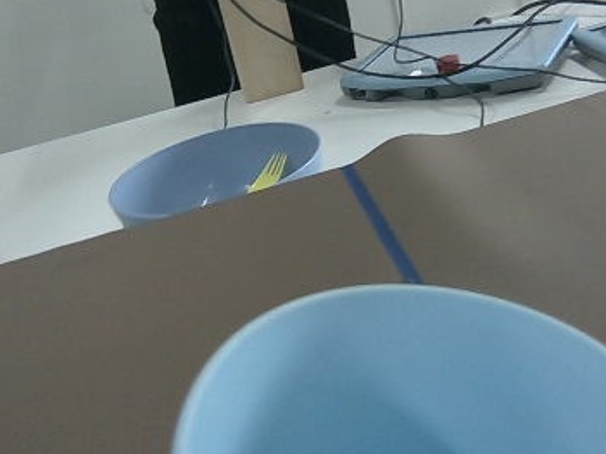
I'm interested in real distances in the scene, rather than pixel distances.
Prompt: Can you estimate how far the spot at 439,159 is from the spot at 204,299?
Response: 9.1 inches

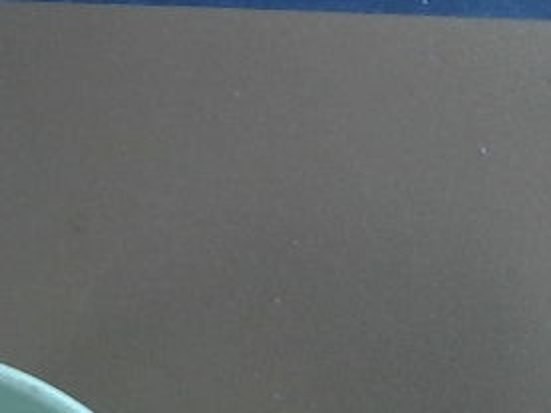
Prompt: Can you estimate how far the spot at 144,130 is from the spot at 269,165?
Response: 1.4 inches

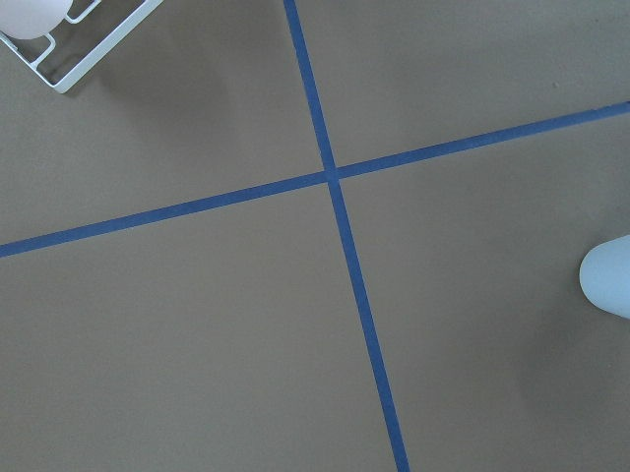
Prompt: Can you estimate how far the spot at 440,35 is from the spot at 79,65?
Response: 11.8 inches

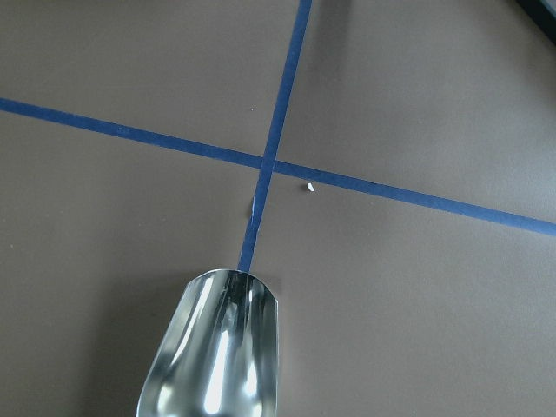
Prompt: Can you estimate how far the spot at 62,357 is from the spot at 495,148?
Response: 15.3 inches

